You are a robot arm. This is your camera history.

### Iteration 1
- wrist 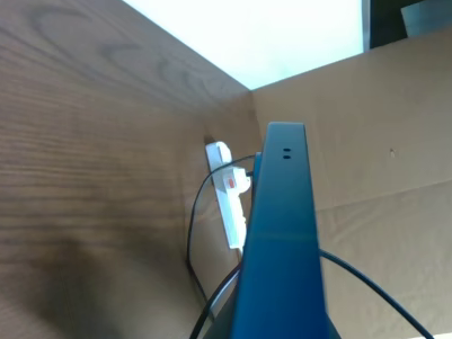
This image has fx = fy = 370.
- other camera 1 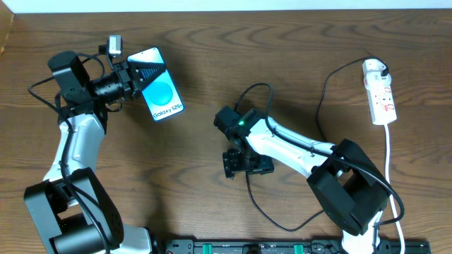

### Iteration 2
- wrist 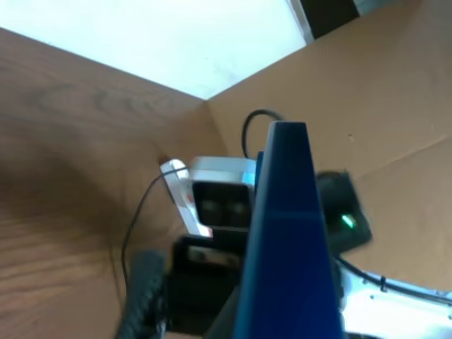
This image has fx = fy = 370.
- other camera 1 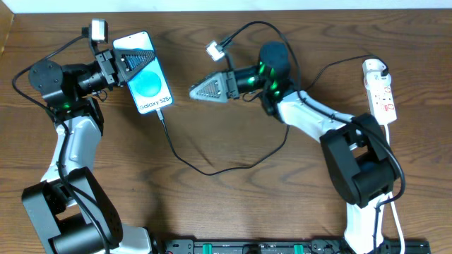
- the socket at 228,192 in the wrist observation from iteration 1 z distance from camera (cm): 69.0
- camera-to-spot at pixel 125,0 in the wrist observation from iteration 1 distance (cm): 58.0
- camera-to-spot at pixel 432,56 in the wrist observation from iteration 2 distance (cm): 90.3
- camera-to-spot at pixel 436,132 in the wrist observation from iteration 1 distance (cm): 91.1
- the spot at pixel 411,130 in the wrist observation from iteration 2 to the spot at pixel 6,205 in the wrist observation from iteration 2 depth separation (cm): 51.6
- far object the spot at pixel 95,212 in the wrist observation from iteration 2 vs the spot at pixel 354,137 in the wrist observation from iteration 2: spot at pixel 354,137 in the wrist observation from iteration 2
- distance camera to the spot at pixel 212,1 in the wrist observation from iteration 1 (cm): 62.3
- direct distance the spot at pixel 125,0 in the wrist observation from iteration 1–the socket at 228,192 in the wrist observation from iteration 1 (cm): 35.3
